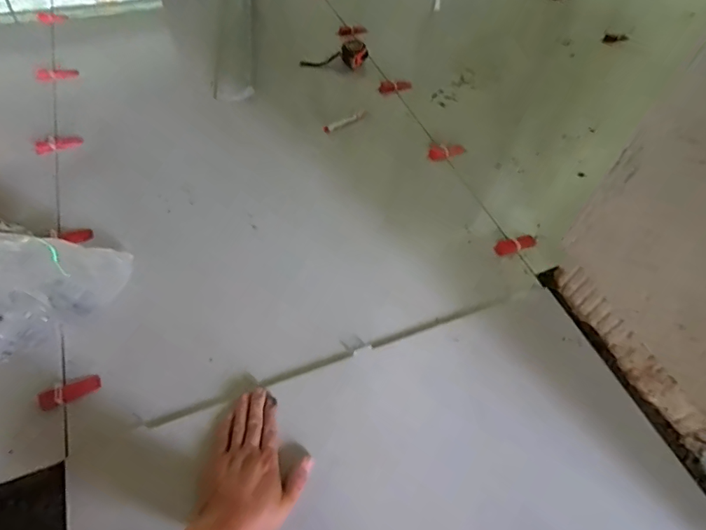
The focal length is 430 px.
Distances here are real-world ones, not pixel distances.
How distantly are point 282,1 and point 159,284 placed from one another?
96.2 centimetres

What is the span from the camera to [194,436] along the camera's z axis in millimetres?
558

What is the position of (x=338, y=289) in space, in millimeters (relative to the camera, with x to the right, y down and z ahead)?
(-29, 50, 854)

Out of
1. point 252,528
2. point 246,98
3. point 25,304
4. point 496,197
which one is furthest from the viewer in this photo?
point 246,98

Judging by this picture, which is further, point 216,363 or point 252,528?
point 216,363

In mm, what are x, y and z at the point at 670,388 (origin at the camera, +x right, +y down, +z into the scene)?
(429, 167, 579)

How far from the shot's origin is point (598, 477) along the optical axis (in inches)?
26.36

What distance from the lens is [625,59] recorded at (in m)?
1.27

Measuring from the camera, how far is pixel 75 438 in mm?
625

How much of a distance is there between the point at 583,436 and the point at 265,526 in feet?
1.68

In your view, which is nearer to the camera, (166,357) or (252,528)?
(252,528)

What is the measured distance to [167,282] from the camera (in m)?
0.71

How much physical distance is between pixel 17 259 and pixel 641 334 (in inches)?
33.53

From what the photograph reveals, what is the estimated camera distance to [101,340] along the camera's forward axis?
2.109 feet

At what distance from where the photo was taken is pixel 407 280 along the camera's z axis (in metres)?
0.87

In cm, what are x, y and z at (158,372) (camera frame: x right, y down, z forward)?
(-31.8, 17.6, 70.0)

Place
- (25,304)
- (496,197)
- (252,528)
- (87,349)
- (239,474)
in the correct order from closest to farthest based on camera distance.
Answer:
1. (252,528)
2. (239,474)
3. (25,304)
4. (87,349)
5. (496,197)

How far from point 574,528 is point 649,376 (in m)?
0.27

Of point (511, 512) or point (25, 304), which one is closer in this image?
point (25, 304)

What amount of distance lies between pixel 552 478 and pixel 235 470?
0.51 m

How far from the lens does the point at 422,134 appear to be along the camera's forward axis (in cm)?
93.6

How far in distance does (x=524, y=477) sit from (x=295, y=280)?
1.722ft

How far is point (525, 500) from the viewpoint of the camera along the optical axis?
2.284 ft
